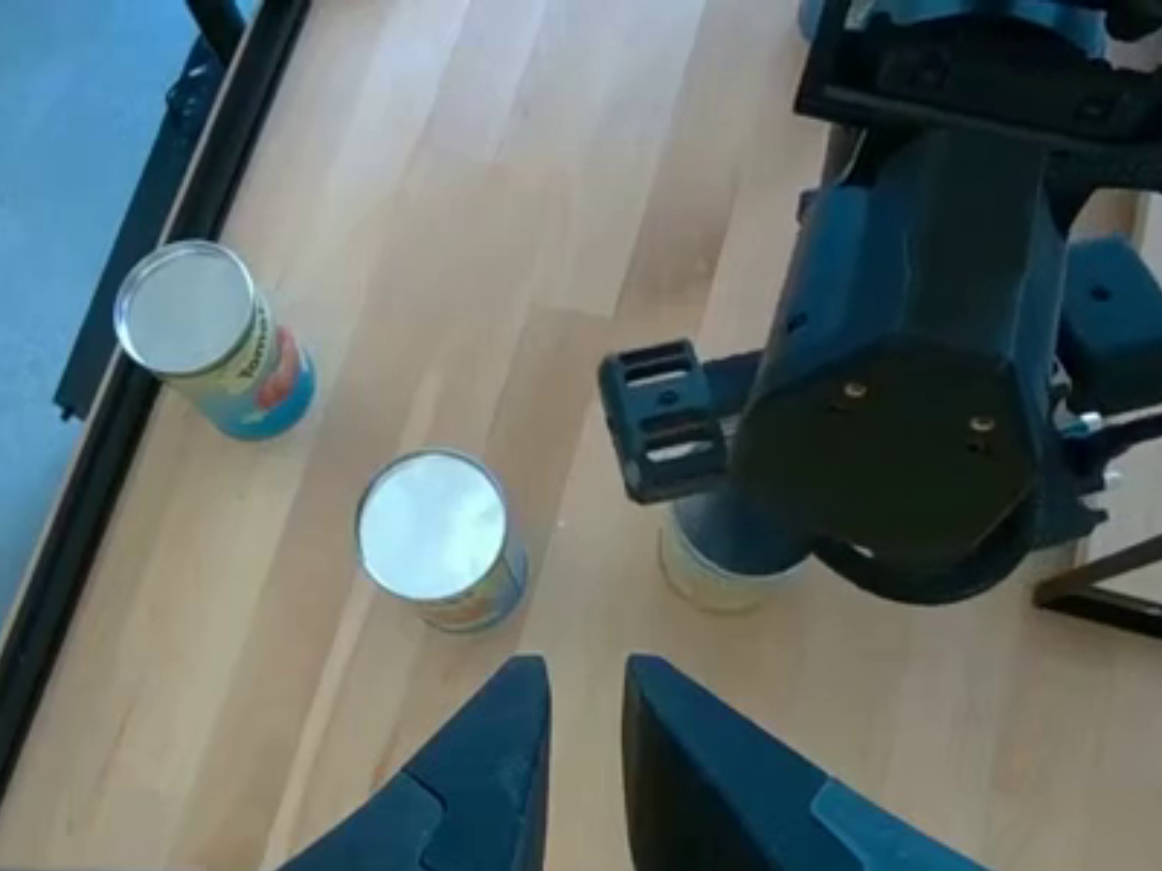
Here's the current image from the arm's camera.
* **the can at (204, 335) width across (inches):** 2.4
